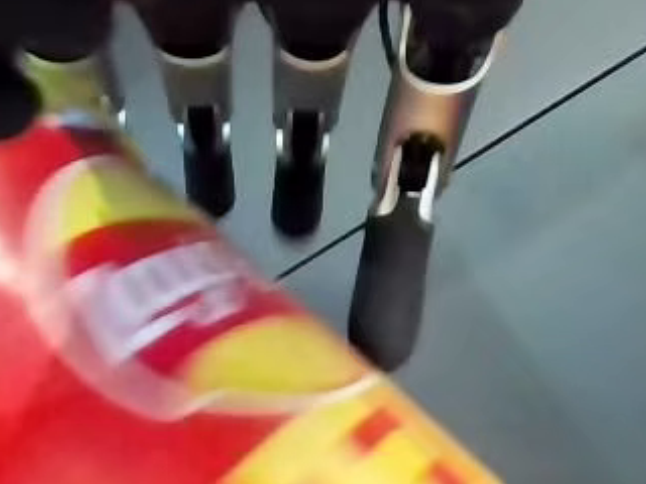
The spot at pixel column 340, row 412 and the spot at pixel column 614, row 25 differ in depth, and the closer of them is the spot at pixel column 340, row 412.
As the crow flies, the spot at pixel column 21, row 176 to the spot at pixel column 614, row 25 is thirty centimetres.
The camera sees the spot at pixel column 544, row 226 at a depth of twenty-eight centimetres.
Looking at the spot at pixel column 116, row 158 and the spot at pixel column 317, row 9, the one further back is the spot at pixel column 116, row 158.
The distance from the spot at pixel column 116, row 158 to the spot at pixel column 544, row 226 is twenty-one centimetres.
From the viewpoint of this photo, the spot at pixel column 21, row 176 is nine centimetres away.
